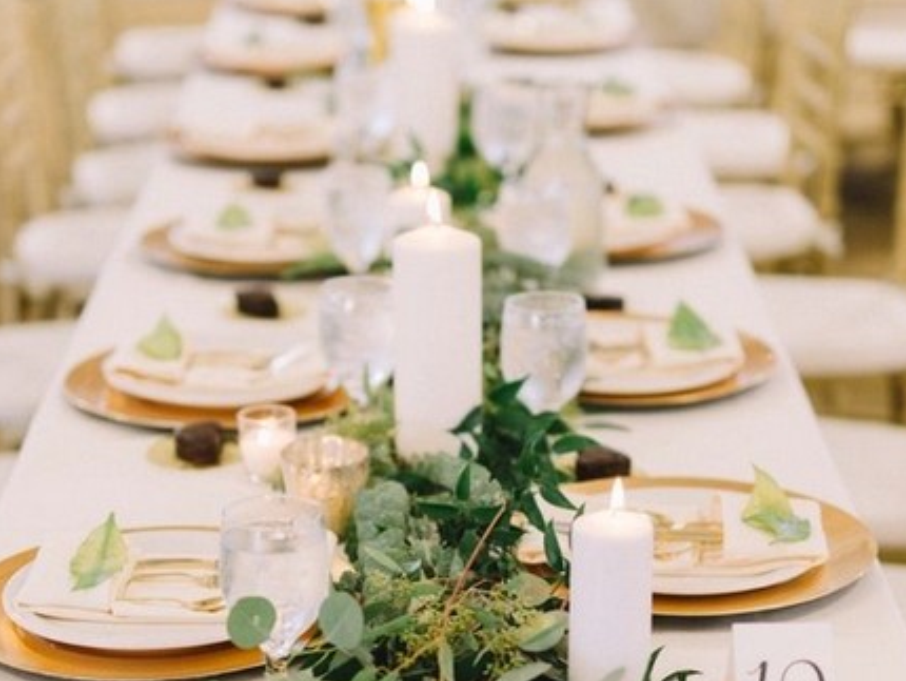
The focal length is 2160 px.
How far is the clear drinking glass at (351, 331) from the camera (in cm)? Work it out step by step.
Endpoints: (357, 275), (357, 404)
Real size: about 11.6 cm
Size in pixels = 404 - 275 = 129 px
Depth = focal length * real size / size in pixels = 2160 * 11.6 / 129 = 194.2 cm
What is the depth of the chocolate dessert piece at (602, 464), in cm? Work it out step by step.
Endpoints: (574, 466), (631, 460)
Real size: about 4.9 cm
Size in pixels = sqrt((631 - 574)^2 + (466 - 460)^2) = 57 px
Depth = focal length * real size / size in pixels = 2160 * 4.9 / 57 = 185.7 cm
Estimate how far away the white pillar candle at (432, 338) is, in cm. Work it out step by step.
Endpoints: (437, 224), (440, 453)
Real size: about 17.9 cm
Size in pixels = sqrt((440 - 437)^2 + (453 - 224)^2) = 229 px
Depth = focal length * real size / size in pixels = 2160 * 17.9 / 229 = 168.8 cm
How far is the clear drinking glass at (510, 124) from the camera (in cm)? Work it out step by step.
Endpoints: (505, 81), (505, 179)
Real size: about 12.5 cm
Size in pixels = 179 - 81 = 98 px
Depth = focal length * real size / size in pixels = 2160 * 12.5 / 98 = 275.5 cm
